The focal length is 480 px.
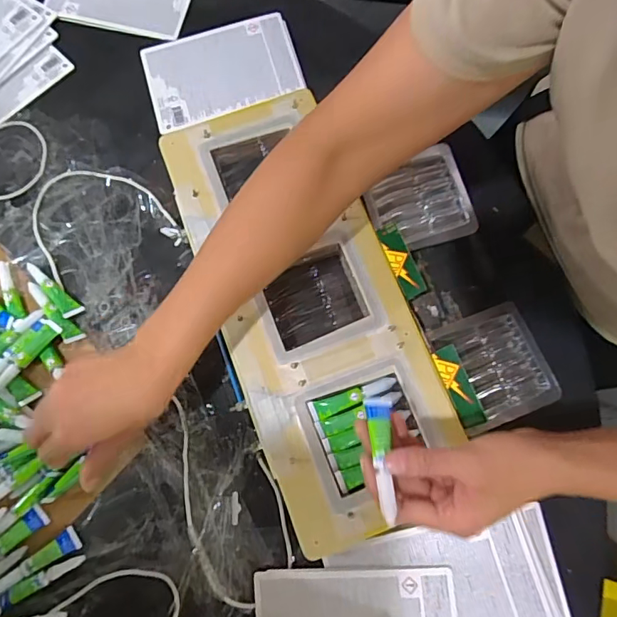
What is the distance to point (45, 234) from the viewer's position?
1.671ft

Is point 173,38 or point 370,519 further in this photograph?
point 173,38

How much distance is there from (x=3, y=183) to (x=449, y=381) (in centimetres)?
50.9

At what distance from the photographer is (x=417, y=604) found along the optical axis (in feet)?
1.304

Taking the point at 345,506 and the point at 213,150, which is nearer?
the point at 345,506

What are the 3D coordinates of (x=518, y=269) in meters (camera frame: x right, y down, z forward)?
(0.223, -0.041, 0.514)

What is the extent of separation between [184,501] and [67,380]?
157 mm

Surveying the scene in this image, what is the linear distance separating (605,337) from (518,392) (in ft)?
0.429

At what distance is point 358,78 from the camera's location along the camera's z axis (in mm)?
317

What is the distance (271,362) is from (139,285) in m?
0.168

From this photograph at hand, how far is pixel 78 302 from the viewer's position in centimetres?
48.4

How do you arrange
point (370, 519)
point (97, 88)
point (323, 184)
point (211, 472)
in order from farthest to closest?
point (97, 88) → point (211, 472) → point (370, 519) → point (323, 184)

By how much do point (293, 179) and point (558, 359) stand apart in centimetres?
32.5

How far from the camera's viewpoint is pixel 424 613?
396 millimetres

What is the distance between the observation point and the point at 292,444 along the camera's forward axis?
42.3 centimetres

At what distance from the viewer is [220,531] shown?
439mm

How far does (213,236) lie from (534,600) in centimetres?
38.9

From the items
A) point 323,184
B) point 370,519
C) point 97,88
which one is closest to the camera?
point 323,184

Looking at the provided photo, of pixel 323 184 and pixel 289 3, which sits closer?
pixel 323 184

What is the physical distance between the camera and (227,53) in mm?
553

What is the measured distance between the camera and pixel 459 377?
1.428 feet

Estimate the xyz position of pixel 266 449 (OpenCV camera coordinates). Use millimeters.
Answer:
(-37, 125, 428)

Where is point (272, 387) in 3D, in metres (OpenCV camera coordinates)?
(-0.032, 0.071, 0.436)
